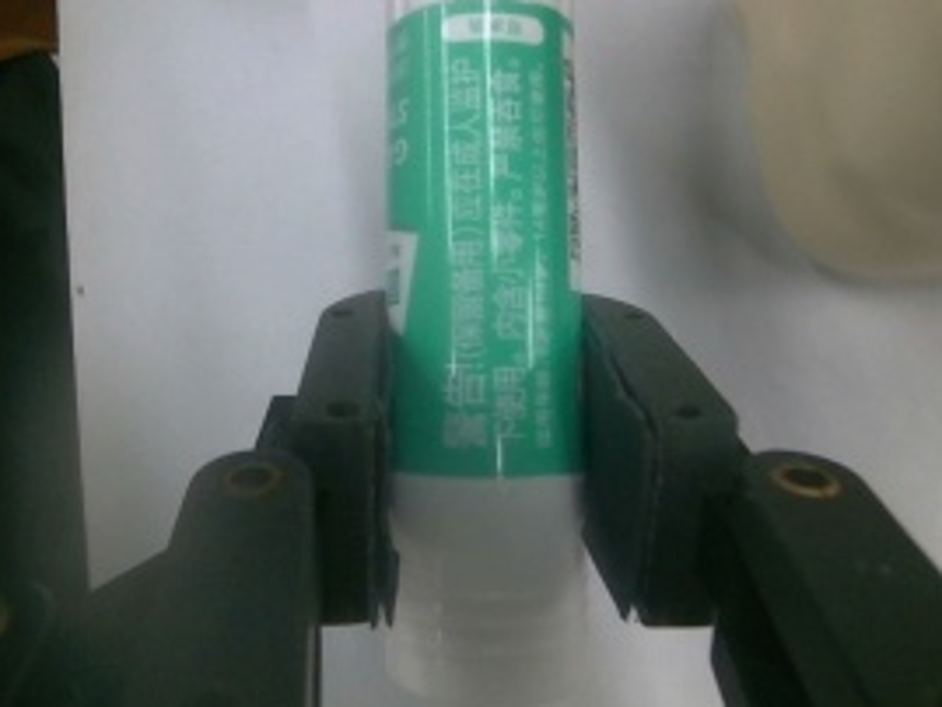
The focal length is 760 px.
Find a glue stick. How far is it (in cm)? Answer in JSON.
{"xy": [481, 166], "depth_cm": 7.8}
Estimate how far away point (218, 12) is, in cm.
18.0
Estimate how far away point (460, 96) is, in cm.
7.8
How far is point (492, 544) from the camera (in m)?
0.076
